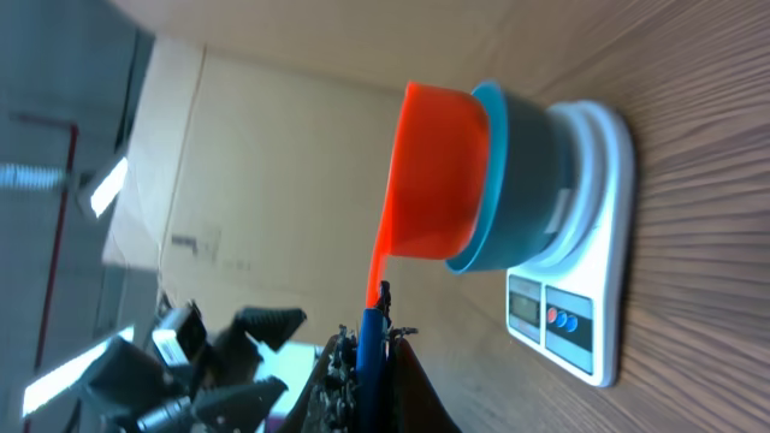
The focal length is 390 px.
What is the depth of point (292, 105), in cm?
105.1
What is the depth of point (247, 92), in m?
1.031
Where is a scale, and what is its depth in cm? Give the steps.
Position in the image: (566, 284)
Opposite edges: (557, 363), (583, 101)
Span in pixels = sqrt((583 - 557)^2 + (363 - 101)^2) = 263 px
Physical span: about 21.6 cm
Depth = focal length * physical span / span in pixels = 390 * 21.6 / 263 = 32.0 cm
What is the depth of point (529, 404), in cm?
37.6
